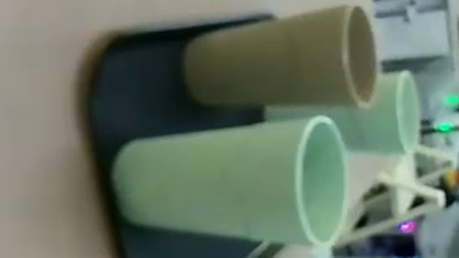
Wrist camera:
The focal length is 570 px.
- how long the pale mint green cup located at (266,181) in real life
Report lengths in metres. Tell me briefly.
- Best guess, 0.174 meters.
- how long the brown cup located at (307,58) in real life
Report lengths in metres. Tell me briefly.
- Best guess, 0.169 meters.
- How much is the width of the pale mint green cup located at (266,181)? Report lengths in metres. Tell me briefly.
- About 0.071 meters.
- How wide do my fingers need to spread to hold the brown cup located at (307,58)? Report lengths in metres. Tell me briefly.
- Probably around 0.068 meters.
